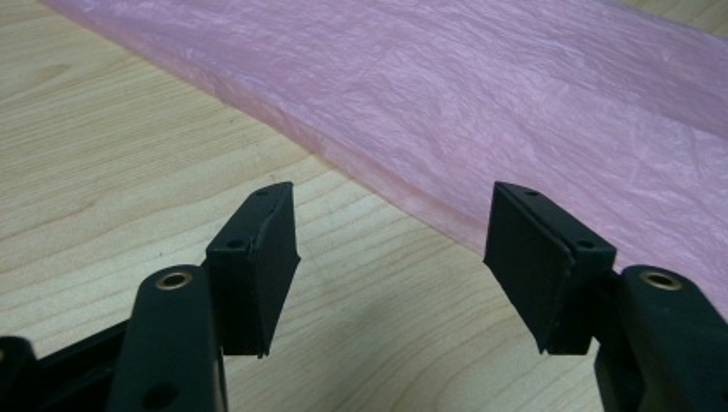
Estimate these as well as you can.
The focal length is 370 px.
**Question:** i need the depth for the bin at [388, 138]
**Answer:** I can't find the bin in this picture.

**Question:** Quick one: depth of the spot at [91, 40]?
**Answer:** Somewhere near 0.20 metres.

